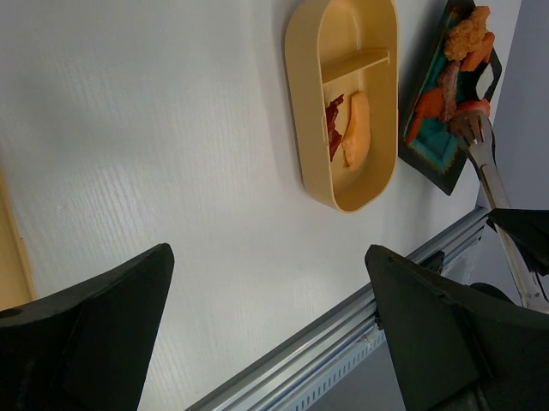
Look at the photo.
What lateral offset do the fingertips have to make up to be aligned with the tray seen at x=340, y=49 (cm)? Round it. Say it as you would aloud.

Six centimetres to the right

What lateral offset do the fingertips have to make up to be aligned with the food seen at x=355, y=145 (cm)? Round it. Say it as you would aloud.

Eight centimetres to the right

How far is the tray seen at x=340, y=49 in front of your fingers, counting only the direction they point (cm)? Round it. Say it as you would aloud.

Twenty-two centimetres

How far ahead of the fingertips is the food seen at x=355, y=145, measured along the gripper's pointing direction (cm)? Round it. Say it as you would aloud.

Nineteen centimetres

